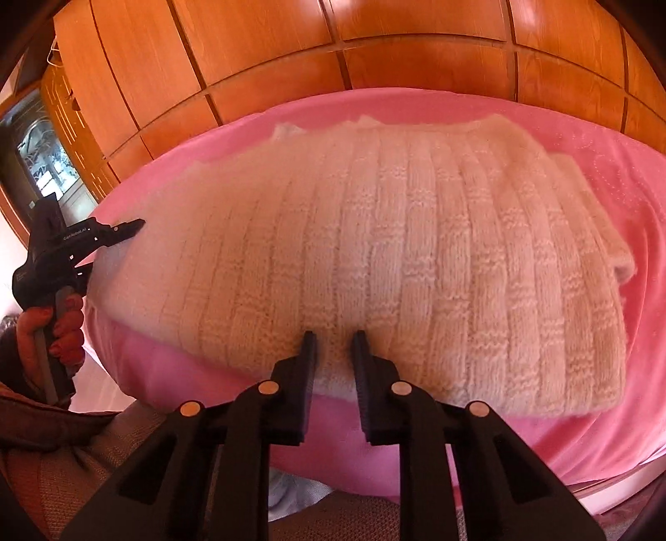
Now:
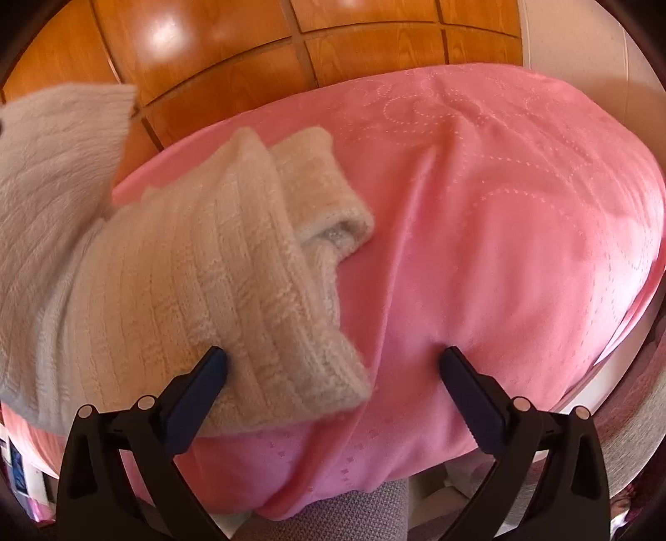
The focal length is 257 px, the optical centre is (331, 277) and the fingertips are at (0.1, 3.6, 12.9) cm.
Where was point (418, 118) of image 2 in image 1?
[624, 190]
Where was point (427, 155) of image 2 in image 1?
[644, 237]
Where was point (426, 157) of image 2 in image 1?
[644, 239]
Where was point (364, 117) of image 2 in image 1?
[581, 162]
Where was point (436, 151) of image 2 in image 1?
[646, 235]
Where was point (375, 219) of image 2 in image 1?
[635, 271]
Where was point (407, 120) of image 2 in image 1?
[615, 185]
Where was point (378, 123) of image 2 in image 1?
[595, 176]
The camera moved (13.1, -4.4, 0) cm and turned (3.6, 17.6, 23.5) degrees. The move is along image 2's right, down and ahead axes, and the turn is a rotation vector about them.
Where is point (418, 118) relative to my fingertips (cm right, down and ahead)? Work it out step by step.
Match in image 1: (624, 190)
Lens distortion: too large to triangulate
Depth by eye ~ 21.5 cm
Right of the camera ~ 8.9 cm
Down from the camera ~ -16.2 cm
From the fingertips = (right, down, depth) - fingertips = (8.9, -16.2, 21.5) - (0.1, 3.6, 12.9) = (8.8, -19.8, 8.6) cm
Between the fingers? no
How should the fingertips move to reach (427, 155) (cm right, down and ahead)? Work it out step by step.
Match in image 1: (644, 237)
Lens distortion: too large to triangulate
Depth by eye ~ 16.0 cm
Right of the camera ~ 6.8 cm
Down from the camera ~ -8.8 cm
From the fingertips = (right, down, depth) - fingertips = (6.8, -8.8, 16.0) - (0.1, 3.6, 12.9) = (6.7, -12.4, 3.1) cm
Between the fingers? no
